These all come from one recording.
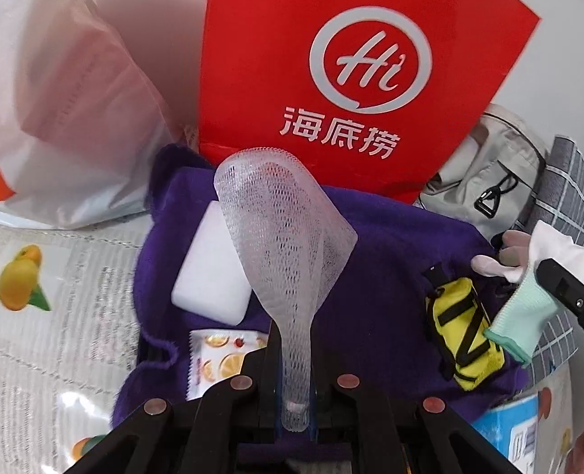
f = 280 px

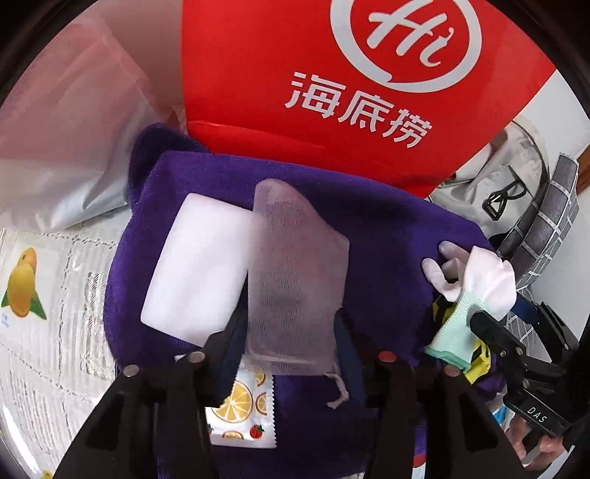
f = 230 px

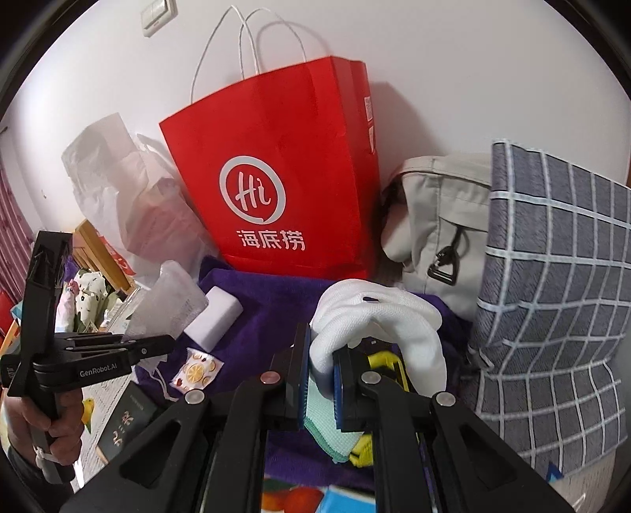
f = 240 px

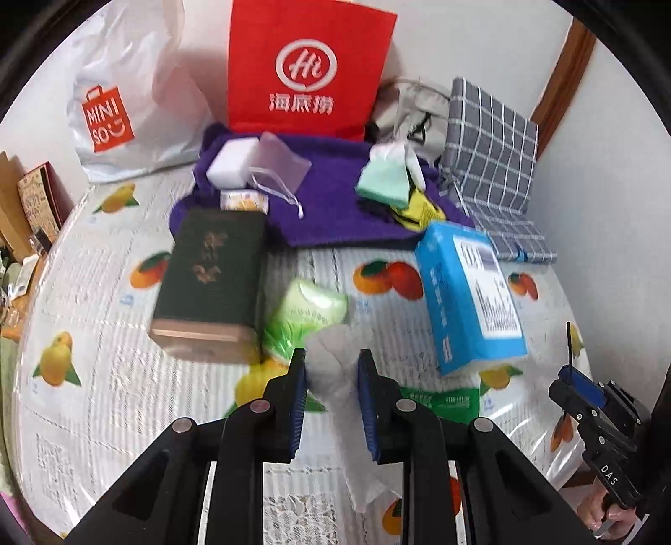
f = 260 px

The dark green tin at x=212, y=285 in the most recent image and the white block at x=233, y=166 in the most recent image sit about 19.4 centimeters from each other.
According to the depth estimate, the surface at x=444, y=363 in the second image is 15.9 centimeters from the camera.
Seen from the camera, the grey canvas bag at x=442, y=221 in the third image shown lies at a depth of 21.6 centimeters.
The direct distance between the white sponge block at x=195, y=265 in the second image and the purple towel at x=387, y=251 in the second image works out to 15.5 centimeters.
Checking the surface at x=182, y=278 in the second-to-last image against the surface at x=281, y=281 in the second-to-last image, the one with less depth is the surface at x=182, y=278 in the second-to-last image.
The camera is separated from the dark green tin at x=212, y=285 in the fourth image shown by 16.6 centimeters.
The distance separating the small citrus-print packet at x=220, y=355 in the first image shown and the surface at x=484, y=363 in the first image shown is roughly 23.1 centimeters.
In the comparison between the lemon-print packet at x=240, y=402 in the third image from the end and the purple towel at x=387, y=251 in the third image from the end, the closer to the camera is the lemon-print packet.
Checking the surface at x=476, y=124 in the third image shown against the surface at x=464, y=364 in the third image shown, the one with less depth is the surface at x=464, y=364 in the third image shown.
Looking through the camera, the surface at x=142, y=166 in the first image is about 19.6 centimeters away.
